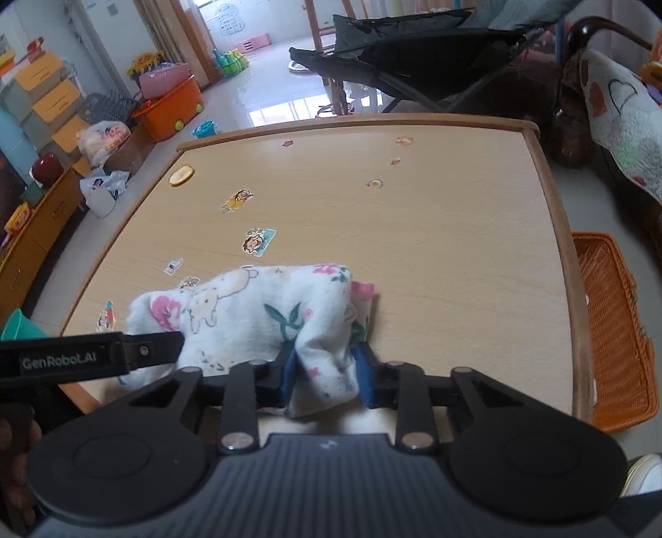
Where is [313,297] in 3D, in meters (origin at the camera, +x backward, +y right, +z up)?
(-0.143, -0.006, -0.009)

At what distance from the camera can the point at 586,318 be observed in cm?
14.2

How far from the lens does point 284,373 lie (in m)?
0.104

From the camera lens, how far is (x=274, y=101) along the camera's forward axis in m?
1.681

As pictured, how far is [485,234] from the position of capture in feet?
0.656

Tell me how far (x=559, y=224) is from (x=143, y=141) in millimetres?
2314

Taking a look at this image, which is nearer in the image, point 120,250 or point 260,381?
point 260,381

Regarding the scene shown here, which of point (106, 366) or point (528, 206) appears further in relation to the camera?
point (528, 206)

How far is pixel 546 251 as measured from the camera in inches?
7.02

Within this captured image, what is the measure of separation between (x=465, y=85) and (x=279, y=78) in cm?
188.3

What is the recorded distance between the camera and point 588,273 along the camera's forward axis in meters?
0.513

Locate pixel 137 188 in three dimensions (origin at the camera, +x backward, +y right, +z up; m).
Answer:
(-1.518, -1.125, 0.527)

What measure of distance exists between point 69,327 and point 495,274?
16.85 inches

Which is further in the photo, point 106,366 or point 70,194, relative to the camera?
point 70,194

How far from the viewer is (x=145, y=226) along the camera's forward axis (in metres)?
0.327

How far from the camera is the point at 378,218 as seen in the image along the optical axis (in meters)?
0.233

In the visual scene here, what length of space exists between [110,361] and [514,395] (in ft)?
0.534
